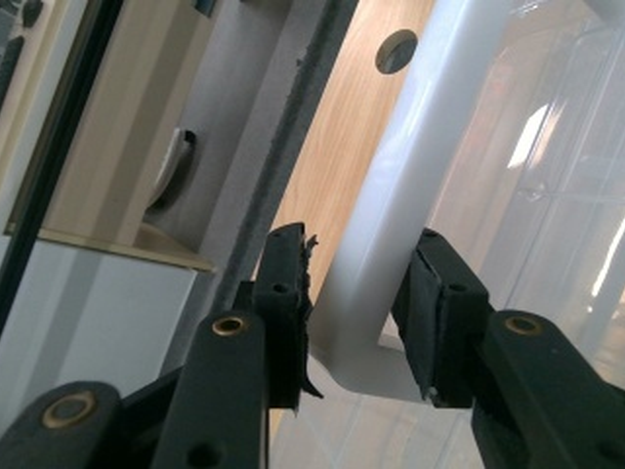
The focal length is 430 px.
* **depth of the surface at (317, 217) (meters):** 0.46
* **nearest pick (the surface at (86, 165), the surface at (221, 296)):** surface at (86, 165)
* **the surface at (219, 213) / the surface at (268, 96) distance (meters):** 0.49
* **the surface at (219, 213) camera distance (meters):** 1.65
